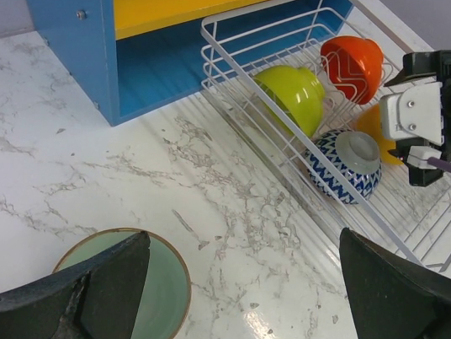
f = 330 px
Quick check: is the lime-green bowl @ 295,88 to the right of the end effector? Reply YES or NO.
YES
Would the fingertips stop short of the lime-green bowl @ 295,88 with the gripper advancing 400 millimetres? Reply YES or NO.
NO
With the gripper held fixed, is a leftward move what the orange bowl @ 353,59 needs to line up with it? Reply YES or NO.
YES
In the photo, does the blue-white bowl @ 352,150 need to be moved right or left to come in line with the stationary gripper?
left
Tell me whether the blue-white bowl @ 352,150 needs to go down or up in the image to reach the orange bowl @ 353,59.
up
